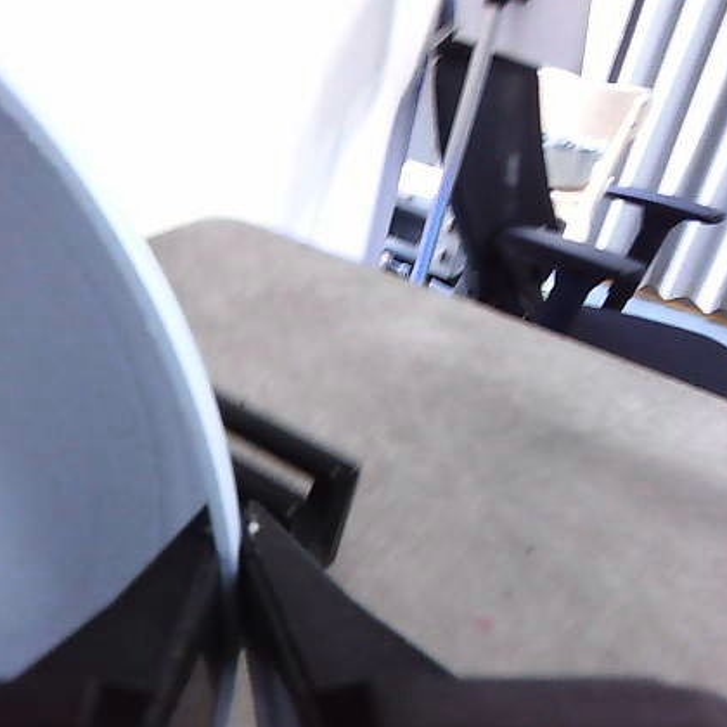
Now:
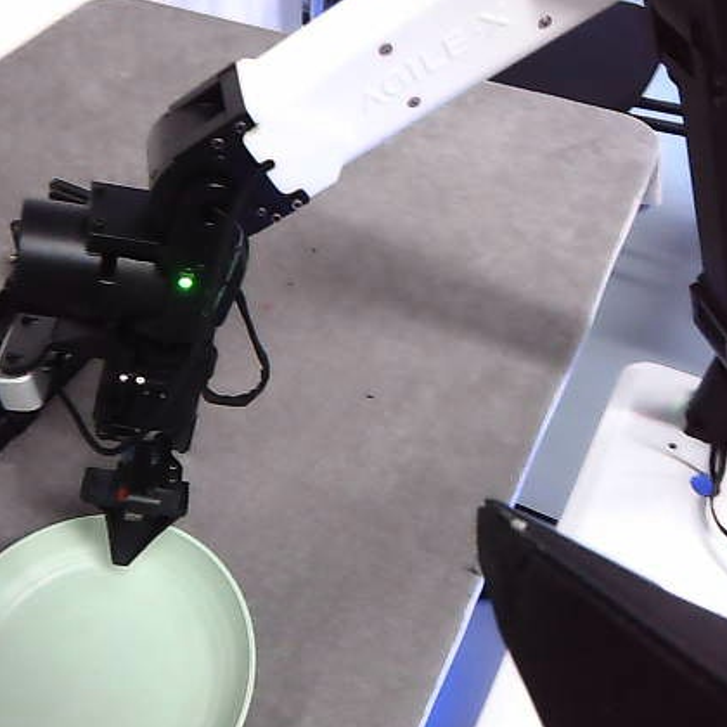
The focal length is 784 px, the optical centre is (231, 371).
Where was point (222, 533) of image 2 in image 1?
out of view
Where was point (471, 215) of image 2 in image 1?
[718, 540]
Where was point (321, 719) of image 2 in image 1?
out of view
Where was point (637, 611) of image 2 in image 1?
on the gripper
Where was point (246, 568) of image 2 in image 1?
out of view
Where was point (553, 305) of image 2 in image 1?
out of view
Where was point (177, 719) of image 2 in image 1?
out of view
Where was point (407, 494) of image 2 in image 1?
out of view
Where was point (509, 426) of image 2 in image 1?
out of view
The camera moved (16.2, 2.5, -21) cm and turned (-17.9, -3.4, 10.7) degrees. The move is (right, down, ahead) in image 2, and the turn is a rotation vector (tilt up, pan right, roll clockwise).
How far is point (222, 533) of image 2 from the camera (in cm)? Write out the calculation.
In image 1: out of view, so can't triangulate
Estimated depth ≈ 55.7 cm
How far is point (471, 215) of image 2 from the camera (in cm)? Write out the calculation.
In image 1: (718, 540)
Lens distortion: small
Without the rotation = (718, 540) rotated by (17.9, 3.4, -10.7) degrees = (786, 194)
Disparity in x = 786 - 471 = 315 px
Pixels from centre = 786 - 231 = 555 px
Depth = (focal length · move right - pixels from centre · move ahead) / disparity = (784 · 16.2 - 555 · (-21)) / 315 = (12700.8 - (-11655)) / 315 = 24355.8 / 315 = 77.3 cm
